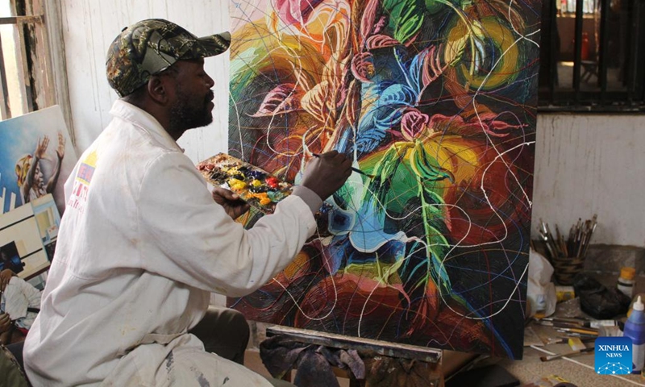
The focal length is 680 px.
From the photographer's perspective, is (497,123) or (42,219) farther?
(42,219)

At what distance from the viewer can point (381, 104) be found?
6.69ft

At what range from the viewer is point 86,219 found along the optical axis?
4.92 ft

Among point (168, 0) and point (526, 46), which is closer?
point (526, 46)

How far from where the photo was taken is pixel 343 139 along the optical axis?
6.91 ft

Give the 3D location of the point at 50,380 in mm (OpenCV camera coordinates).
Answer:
(-627, 432, 1561)

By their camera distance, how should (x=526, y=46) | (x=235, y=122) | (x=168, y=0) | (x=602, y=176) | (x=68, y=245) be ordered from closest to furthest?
1. (x=68, y=245)
2. (x=526, y=46)
3. (x=235, y=122)
4. (x=168, y=0)
5. (x=602, y=176)

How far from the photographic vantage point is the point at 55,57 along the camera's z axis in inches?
110

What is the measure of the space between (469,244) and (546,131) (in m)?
1.36

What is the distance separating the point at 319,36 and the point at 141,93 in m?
0.68

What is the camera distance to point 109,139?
1.59m

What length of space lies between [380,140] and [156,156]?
792 millimetres

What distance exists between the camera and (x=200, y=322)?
2072 millimetres

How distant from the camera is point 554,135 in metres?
3.14

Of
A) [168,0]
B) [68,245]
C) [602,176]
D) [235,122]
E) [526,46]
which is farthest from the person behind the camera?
[602,176]

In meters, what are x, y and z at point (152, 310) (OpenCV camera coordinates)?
(-0.38, 0.27, 1.53)

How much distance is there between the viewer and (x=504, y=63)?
1.90 m

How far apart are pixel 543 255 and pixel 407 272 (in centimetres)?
132

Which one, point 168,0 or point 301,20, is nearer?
point 301,20

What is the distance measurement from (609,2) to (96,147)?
2.46 m

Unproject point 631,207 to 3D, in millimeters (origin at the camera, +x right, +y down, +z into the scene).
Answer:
(1438, 66, 3150)

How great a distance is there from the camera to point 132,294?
1.51 meters

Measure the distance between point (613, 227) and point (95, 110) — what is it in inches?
94.8
